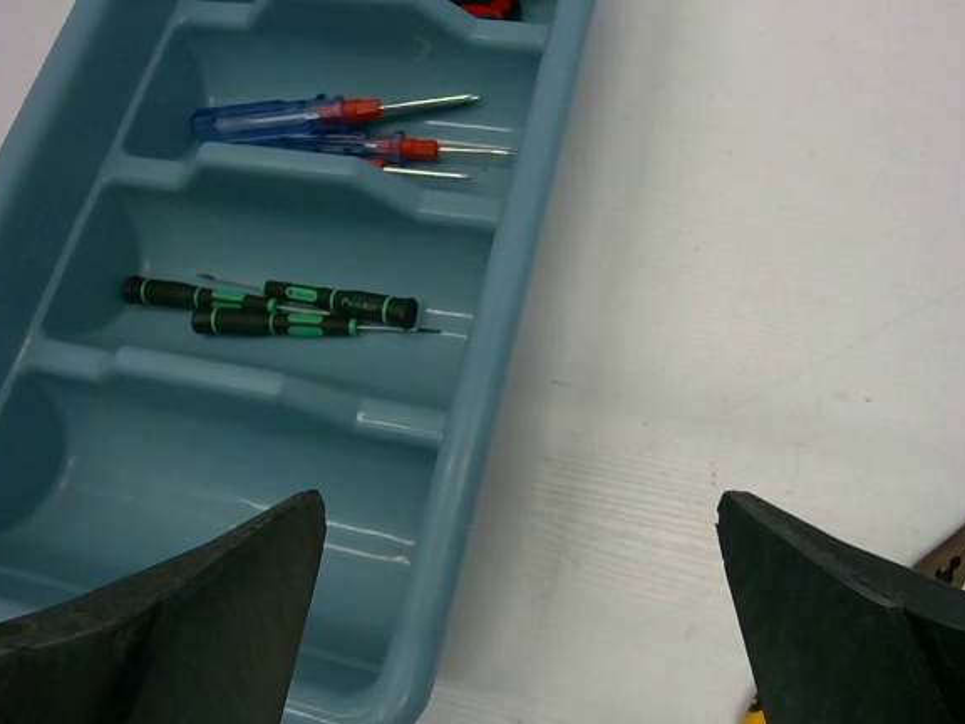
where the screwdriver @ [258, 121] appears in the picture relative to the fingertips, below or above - Above
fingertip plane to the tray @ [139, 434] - 0.153 meters
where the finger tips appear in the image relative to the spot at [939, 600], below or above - Above
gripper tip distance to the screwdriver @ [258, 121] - 0.361 meters
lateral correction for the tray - Left: 0.213 meters
